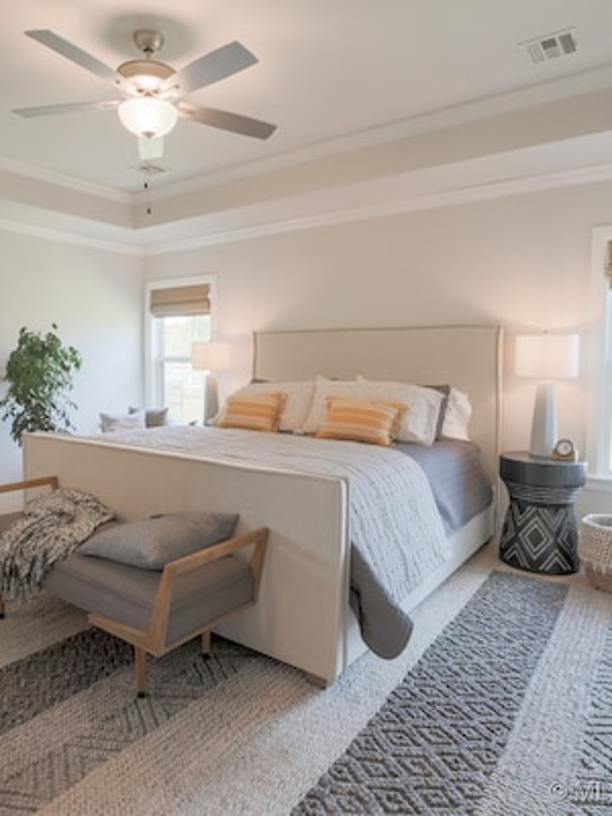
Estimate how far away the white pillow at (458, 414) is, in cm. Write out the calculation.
Endpoints: (460, 389), (452, 439)
Actual size ≈ 34.1 cm
Apparent size = √((460 - 452)² + (439 - 389)²) = 51 px
Focal length ≈ 560 px
Depth = focal length × actual size / apparent size = 560 × 34.1 / 51 = 374.4 cm
